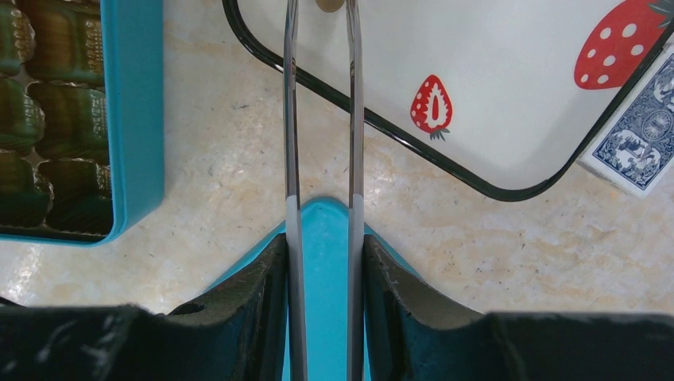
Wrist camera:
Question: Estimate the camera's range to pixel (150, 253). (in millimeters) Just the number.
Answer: 265

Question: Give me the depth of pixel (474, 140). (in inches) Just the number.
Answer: 9.9

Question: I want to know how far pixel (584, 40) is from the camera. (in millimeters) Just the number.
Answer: 235

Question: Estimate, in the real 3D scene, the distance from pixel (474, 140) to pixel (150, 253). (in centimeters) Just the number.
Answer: 26.0

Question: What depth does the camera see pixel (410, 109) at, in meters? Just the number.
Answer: 0.242

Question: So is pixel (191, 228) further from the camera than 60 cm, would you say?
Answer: no

